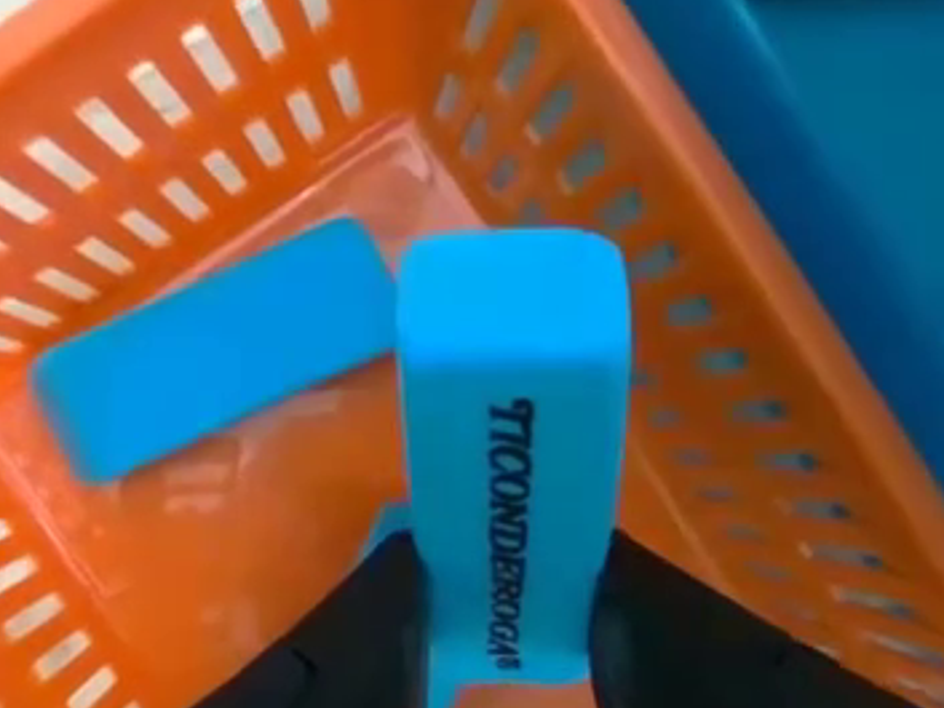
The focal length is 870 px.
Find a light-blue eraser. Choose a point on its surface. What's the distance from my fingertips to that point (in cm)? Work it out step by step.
Where the fingertips would meet: at (499, 561), depth ≈ 11.0 cm
Light-blue eraser: at (271, 324), depth ≈ 13.7 cm
Ahead = object depth - fingertip depth = 13.7 - 11.0 = 2.7 cm
Right of the fingertips ≈ -3.3 cm
Down from the fingertips ≈ -3.2 cm
Straight-line distance = √(ahead² + right² + down²) = √(2.7² + (-3.3)² + (-3.2)²) = 5.3 cm
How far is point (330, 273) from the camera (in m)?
0.137
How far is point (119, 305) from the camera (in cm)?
13.9
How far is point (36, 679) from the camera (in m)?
0.120
